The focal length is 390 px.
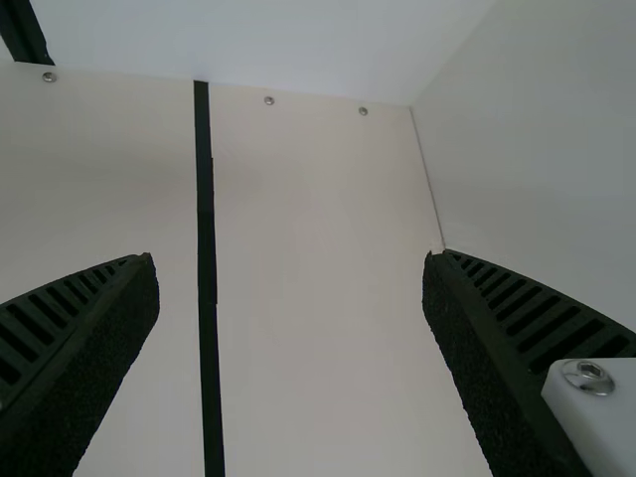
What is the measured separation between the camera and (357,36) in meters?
0.472

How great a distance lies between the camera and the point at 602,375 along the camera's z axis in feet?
0.200

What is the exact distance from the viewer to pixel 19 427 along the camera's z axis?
0.198ft

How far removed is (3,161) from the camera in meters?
0.395

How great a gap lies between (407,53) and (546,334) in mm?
508

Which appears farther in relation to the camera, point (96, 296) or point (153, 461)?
point (153, 461)

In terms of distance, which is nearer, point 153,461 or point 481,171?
point 153,461

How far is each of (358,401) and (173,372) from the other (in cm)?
19.4

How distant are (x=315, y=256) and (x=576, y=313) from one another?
0.390 meters

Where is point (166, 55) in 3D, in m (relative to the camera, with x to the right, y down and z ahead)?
(-0.181, -0.217, 0.459)

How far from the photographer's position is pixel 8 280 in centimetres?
35.9

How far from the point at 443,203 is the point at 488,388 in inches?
19.28

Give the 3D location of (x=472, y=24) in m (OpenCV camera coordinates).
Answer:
(0.188, -0.261, 0.472)

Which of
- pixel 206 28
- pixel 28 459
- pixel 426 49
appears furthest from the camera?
pixel 426 49

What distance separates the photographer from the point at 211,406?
373 mm

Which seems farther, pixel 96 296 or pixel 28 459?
pixel 96 296

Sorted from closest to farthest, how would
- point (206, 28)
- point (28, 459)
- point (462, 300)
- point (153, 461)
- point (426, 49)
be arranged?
point (28, 459)
point (462, 300)
point (153, 461)
point (206, 28)
point (426, 49)

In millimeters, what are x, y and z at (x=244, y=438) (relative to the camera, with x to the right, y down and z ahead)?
(-71, 193, 372)

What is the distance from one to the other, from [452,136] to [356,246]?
7.86 inches

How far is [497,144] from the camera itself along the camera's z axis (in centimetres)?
44.6

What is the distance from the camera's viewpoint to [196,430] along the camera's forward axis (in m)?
0.362

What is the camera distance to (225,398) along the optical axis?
1.245ft

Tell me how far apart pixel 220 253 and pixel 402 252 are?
231mm
